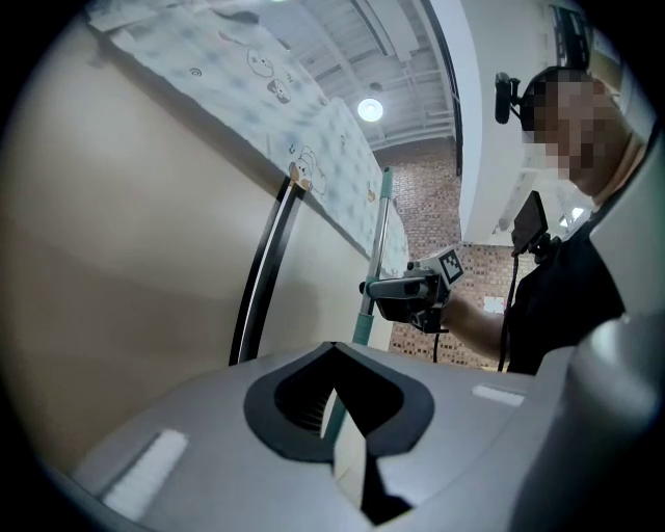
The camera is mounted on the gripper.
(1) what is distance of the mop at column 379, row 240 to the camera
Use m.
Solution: 0.276m.
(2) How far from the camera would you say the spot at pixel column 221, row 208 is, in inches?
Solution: 7.1in.
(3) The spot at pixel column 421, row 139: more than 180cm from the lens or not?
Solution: Yes.
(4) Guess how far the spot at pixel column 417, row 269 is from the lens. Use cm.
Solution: 28.5cm.
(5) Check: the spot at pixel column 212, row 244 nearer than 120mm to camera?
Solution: No.
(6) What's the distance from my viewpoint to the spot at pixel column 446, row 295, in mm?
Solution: 240mm.
